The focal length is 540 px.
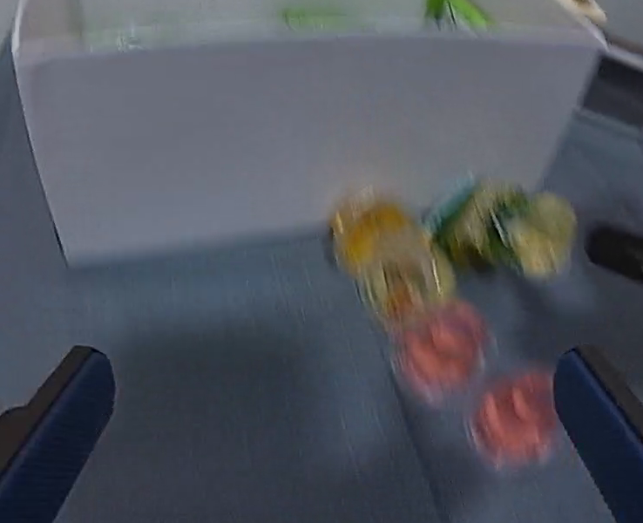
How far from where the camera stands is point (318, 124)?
233mm

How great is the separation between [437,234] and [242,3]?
0.775 ft

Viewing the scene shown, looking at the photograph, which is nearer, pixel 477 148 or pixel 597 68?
pixel 477 148

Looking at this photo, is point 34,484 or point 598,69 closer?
point 34,484

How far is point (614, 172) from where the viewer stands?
0.367 meters

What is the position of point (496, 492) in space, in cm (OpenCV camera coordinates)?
(7.4, 10.2, 20.9)

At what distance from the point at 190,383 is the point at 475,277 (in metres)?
0.159

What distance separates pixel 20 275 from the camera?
24.4 cm

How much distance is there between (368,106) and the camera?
233 mm

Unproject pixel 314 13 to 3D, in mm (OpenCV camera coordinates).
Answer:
(-7, -197, 397)

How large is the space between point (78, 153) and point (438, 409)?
0.630 feet

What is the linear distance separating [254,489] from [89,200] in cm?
14.4

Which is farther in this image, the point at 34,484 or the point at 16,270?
the point at 16,270

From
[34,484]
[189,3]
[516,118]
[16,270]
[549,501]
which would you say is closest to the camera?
[34,484]

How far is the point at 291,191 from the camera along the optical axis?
26.2 centimetres

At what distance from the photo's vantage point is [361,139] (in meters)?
0.247

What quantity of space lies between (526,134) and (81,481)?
0.927ft

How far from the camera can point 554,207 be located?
285 millimetres

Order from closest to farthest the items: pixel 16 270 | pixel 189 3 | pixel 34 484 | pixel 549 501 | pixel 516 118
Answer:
pixel 34 484
pixel 549 501
pixel 16 270
pixel 516 118
pixel 189 3

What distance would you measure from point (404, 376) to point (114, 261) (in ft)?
0.502

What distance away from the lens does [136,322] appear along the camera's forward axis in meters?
0.240

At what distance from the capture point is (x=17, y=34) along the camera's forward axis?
0.170 metres

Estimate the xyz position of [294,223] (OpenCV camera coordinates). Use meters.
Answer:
(-0.014, -0.020, 0.282)
